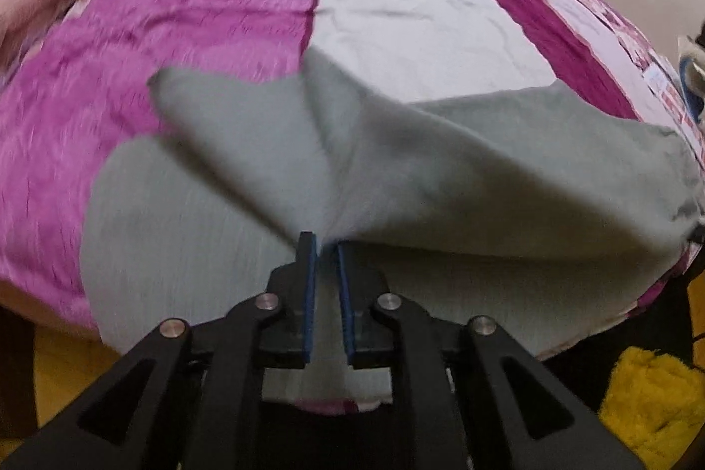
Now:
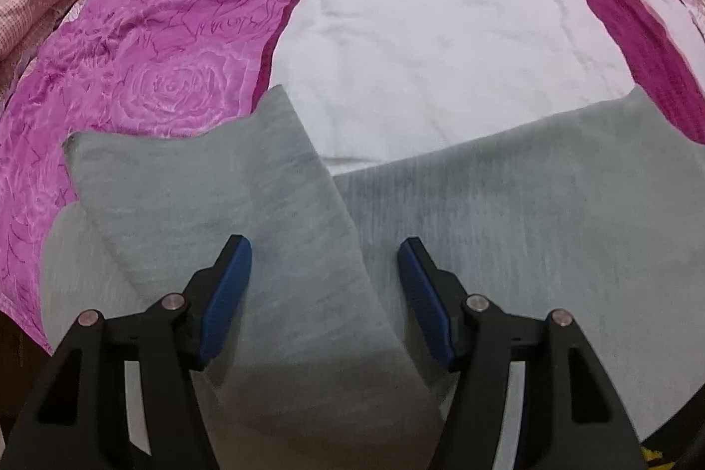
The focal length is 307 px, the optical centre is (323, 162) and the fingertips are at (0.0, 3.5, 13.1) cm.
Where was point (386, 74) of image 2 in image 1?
[389, 68]
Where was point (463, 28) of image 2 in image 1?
[435, 45]
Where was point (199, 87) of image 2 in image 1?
[248, 66]
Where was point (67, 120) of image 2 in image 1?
[103, 87]
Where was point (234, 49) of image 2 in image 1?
[271, 44]
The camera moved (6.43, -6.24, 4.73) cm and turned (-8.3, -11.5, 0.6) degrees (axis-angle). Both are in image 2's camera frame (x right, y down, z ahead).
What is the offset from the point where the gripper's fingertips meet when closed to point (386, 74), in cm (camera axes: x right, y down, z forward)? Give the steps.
Match in image 1: (389, 68)
Lens distortion: small
Corrected for the turn = (389, 68) rotated by (8.3, 11.5, -0.6) degrees = (462, 7)
Disparity in x = 462 − 386 = 76 px
Pixels from centre = 462 − 323 = 139 px
Depth = (focal length × move right − pixels from centre × move ahead) / disparity = (307 × 6.43 − 139 × 4.73) / 76 = (1974.01 − 657.47) / 76 = 1316.54 / 76 = 17.3 cm
Right of the camera ≈ 3.7 cm
Down from the camera ≈ -5.2 cm
Offset = (right, down, depth) − fingertips = (3.7, -5.2, 17.3) − (0.0, 3.5, 13.1) = (3.7, -8.7, 4.2) cm
Between the fingers? no
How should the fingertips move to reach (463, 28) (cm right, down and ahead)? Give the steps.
Match in image 1: (435, 45)
Lens distortion: large, but it mostly cancels out here
Corrected for the turn = (435, 45) rotated by (8.3, 11.5, -0.6) degrees = (522, -27)
Disparity in x = 522 − 463 = 59 px
Pixels from centre = 522 − 323 = 199 px
Depth = (focal length × move right − pixels from centre × move ahead) / disparity = (307 × 6.43 − 199 × 4.73) / 59 = (1974.01 − 941.27) / 59 = 1032.74 / 59 = 17.5 cm
Right of the camera ≈ 9.3 cm
Down from the camera ≈ -8.9 cm
Offset = (right, down, depth) − fingertips = (9.3, -8.9, 17.5) − (0.0, 3.5, 13.1) = (9.3, -12.4, 4.4) cm
Between the fingers? no
